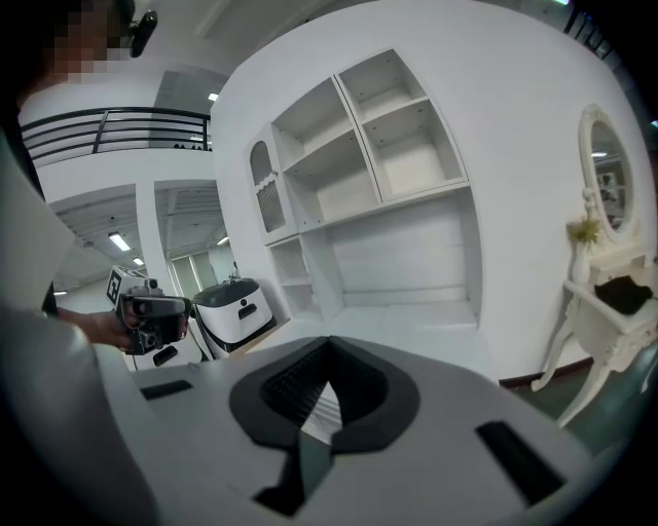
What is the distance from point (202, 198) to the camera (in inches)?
76.66

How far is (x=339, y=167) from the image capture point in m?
0.75

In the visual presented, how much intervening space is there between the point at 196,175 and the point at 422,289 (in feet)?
8.15

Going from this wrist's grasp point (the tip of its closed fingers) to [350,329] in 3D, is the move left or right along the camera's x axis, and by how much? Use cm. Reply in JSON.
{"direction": "right", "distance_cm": 10.7}

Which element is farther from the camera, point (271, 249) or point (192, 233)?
point (192, 233)

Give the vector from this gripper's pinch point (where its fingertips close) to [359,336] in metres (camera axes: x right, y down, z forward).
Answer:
(0.139, 0.273, 0.522)

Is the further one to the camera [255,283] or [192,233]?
[192,233]

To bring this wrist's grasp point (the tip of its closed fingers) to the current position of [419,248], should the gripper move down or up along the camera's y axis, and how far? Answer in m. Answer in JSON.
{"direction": "up", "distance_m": 0.116}

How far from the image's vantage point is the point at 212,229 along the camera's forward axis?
4.00 metres

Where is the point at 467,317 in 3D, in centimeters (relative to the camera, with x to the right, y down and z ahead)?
(53.8, 21.9, 46.3)

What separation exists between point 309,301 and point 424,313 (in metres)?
0.73

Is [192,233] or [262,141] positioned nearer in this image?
[262,141]

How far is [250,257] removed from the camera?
1.43 m

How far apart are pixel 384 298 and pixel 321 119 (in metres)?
1.06

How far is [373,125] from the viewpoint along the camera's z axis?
444mm

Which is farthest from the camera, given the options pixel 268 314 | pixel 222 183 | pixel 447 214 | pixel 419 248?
pixel 222 183

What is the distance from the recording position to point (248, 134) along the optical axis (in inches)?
40.32

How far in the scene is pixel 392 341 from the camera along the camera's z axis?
1.751 feet

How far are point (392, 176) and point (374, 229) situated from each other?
0.27m

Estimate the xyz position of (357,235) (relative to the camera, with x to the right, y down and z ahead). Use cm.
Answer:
(15.1, -13.9, 81.3)

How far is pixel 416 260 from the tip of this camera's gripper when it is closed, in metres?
0.71

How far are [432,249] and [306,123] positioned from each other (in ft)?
3.08

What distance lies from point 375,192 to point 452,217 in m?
0.38

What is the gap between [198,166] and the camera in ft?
4.61

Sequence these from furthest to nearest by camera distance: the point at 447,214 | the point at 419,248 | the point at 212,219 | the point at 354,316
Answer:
the point at 212,219, the point at 354,316, the point at 419,248, the point at 447,214

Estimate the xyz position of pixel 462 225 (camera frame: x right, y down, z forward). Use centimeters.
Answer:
(54.2, -14.8, 50.7)

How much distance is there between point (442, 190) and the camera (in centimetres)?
37.8
